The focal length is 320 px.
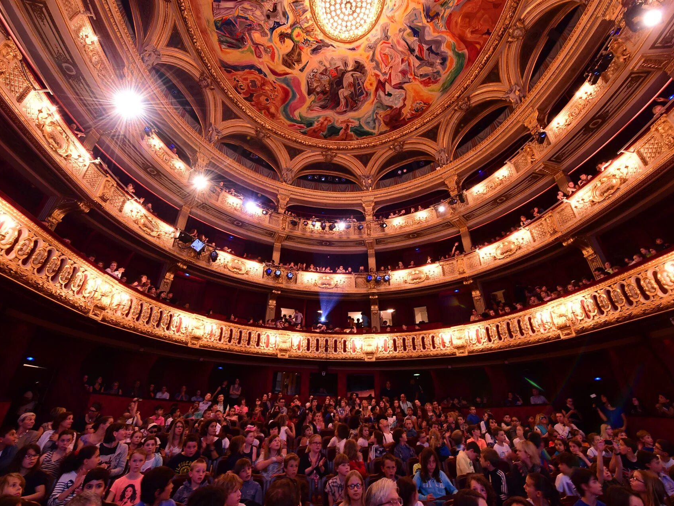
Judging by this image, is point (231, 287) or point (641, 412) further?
point (231, 287)

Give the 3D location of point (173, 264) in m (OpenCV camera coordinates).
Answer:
(-7.37, 0.52, 14.22)

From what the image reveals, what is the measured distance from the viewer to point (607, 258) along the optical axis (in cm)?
1205

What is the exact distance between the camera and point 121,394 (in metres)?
11.0

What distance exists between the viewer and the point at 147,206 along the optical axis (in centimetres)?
1320

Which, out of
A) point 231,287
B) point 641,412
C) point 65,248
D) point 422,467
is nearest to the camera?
point 422,467

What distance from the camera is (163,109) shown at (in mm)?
14967

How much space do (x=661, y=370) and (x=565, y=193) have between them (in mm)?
6826

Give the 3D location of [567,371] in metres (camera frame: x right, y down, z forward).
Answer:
(8.87, 4.57, 12.30)

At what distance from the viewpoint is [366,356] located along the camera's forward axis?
15.4m

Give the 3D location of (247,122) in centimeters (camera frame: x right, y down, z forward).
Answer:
(-556, -808, 1956)

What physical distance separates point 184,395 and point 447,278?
43.3ft

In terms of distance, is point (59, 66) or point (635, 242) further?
point (635, 242)

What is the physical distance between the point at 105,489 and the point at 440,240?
1812 cm

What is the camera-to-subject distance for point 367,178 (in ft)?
72.0

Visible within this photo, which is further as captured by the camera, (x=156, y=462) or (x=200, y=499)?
(x=156, y=462)

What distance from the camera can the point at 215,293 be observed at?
54.9 ft

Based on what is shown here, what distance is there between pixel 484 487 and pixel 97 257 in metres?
14.5

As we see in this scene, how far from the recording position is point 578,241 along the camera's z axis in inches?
471

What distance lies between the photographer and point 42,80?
8.23m

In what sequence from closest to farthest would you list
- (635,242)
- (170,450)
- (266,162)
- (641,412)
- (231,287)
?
1. (170,450)
2. (641,412)
3. (635,242)
4. (231,287)
5. (266,162)

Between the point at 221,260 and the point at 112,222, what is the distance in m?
5.22

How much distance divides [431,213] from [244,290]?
457 inches
